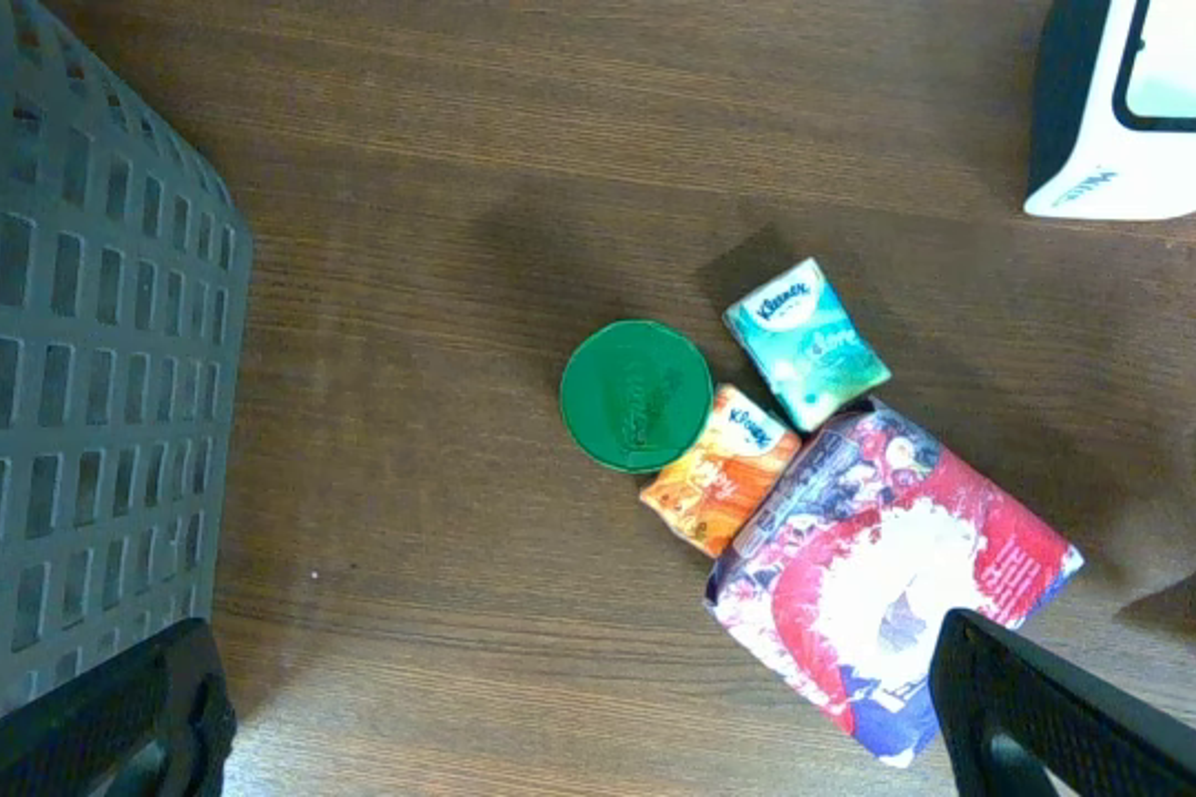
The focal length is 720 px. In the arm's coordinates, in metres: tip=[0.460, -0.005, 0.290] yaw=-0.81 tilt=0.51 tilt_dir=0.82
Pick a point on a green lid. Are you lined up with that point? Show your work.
Green lid: pixel (636, 384)
Where the gripper would land: (598, 489)
Offset right in the image ~ 0.017 m
Offset up in the image ~ 0.051 m
Image right, in the arm's axes = (cos(yaw), sin(yaw)) = (cos(-0.81), sin(-0.81)) = (0.689, -0.724)
Image up, in the arm's axes = (-sin(yaw), cos(yaw)) = (0.724, 0.689)
Move = offset right * image right + offset up * image up = 0.017 * (0.689, -0.724) + 0.051 * (0.724, 0.689) = (0.049, 0.023) m
Target = tip + move = (0.460, -0.005) + (0.049, 0.023) = (0.509, 0.018) m
Distance to move = sqrt(0.049**2 + 0.023**2) = 0.054 m
Lined up (within 0.02 m)? 0.054 >= 0.02, so no
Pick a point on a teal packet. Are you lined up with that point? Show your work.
Teal packet: pixel (789, 322)
Where the gripper would land: (598, 489)
Offset right in the image ~ 0.095 m
Offset up in the image ~ 0.087 m
Image right, in the arm's axes = (cos(yaw), sin(yaw)) = (cos(-0.81), sin(-0.81)) = (0.689, -0.724)
Image up, in the arm's axes = (-sin(yaw), cos(yaw)) = (0.724, 0.689)
Move = offset right * image right + offset up * image up = 0.095 * (0.689, -0.724) + 0.087 * (0.724, 0.689) = (0.128, -0.009) m
Target = tip + move = (0.460, -0.005) + (0.128, -0.009) = (0.588, -0.014) m
Distance to move = sqrt(0.128**2 + (-0.009)**2) = 0.128 m
Lined up (within 0.02 m)? 0.128 >= 0.02, so no
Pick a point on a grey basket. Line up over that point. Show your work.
Grey basket: pixel (60, 240)
Where the gripper would land: (598, 489)
Offset right in the image ~ -0.179 m
Offset up in the image ~ 0.092 m
Image right, in the arm's axes = (cos(yaw), sin(yaw)) = (cos(-0.81), sin(-0.81)) = (0.689, -0.724)
Image up, in the arm's axes = (-sin(yaw), cos(yaw)) = (0.724, 0.689)
Move = offset right * image right + offset up * image up = -0.179 * (0.689, -0.724) + 0.092 * (0.724, 0.689) = (-0.057, 0.193) m
Target = tip + move = (0.460, -0.005) + (-0.057, 0.193) = (0.403, 0.188) m
Distance to move = sqrt((-0.057)**2 + 0.193**2) = 0.201 m
Lined up to begin with (within 0.02 m)? 0.201 >= 0.02, so no
